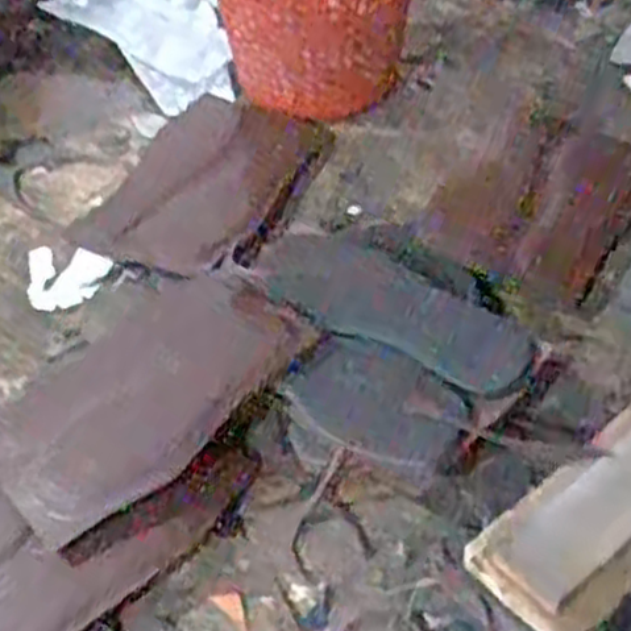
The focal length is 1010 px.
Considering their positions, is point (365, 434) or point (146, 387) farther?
point (146, 387)

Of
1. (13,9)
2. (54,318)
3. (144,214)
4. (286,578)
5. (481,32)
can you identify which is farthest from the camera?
(481,32)

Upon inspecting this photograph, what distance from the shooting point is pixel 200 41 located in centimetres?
117.6

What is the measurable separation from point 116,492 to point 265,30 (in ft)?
1.70

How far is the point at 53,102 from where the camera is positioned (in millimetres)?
1076

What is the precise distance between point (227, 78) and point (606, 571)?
2.303 ft

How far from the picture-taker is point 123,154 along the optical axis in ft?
3.37

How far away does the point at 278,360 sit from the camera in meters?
0.78

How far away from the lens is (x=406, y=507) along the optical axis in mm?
718

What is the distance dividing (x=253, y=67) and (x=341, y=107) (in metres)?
0.11

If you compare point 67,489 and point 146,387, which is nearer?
point 67,489

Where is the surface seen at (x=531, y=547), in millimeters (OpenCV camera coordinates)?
(141, 152, 672)

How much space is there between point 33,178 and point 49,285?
172 mm

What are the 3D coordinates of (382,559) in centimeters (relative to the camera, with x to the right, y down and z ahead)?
(4.6, 16.8, 70.5)

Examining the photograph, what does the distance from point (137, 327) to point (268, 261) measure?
0.13 metres

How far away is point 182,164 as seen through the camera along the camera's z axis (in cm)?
99.9

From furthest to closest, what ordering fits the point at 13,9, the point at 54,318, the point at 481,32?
1. the point at 481,32
2. the point at 13,9
3. the point at 54,318

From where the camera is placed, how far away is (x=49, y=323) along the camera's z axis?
879 millimetres

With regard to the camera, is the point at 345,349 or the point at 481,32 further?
the point at 481,32

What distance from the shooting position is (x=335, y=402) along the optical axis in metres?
0.76

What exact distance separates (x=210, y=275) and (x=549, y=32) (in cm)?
63.5

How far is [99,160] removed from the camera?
3.378ft

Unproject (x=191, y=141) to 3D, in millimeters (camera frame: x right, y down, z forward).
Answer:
(-126, -177, 1017)
